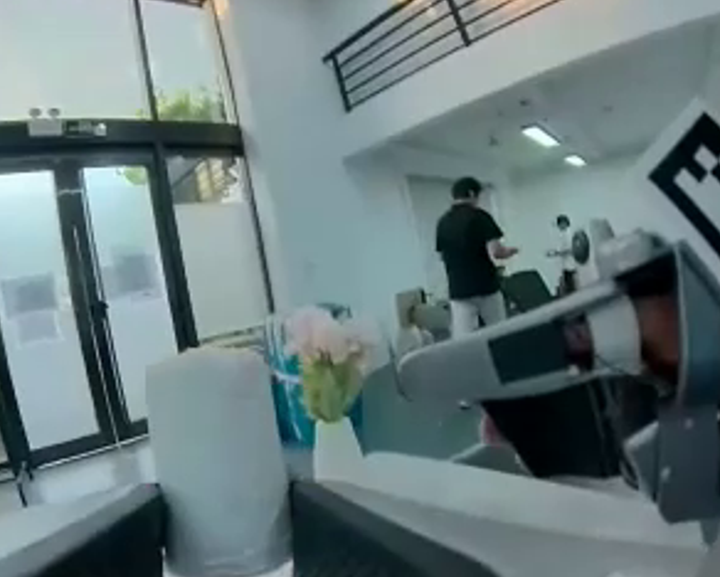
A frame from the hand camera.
measured depth of the surface at (48, 67) - 6.4 ft
the surface at (6, 203) distance from lens - 5.7 ft
the surface at (430, 23) / the surface at (97, 16) distance - 9.8 ft
the surface at (405, 50) depth value - 11.2 ft
the surface at (97, 16) camera range - 7.4 ft
camera depth of the surface at (75, 55) - 7.0 ft
